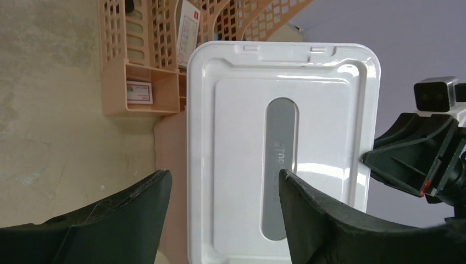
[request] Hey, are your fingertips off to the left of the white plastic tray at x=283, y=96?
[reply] Yes
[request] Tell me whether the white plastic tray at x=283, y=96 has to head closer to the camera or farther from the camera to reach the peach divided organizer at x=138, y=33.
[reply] Farther
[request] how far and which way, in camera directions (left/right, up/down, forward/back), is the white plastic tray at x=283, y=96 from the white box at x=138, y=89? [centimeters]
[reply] Right by 21.6 cm / down by 3.4 cm / back by 13.7 cm
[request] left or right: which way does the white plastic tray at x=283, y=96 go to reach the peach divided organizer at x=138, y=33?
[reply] Left
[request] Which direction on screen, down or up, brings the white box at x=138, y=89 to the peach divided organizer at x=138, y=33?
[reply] Up
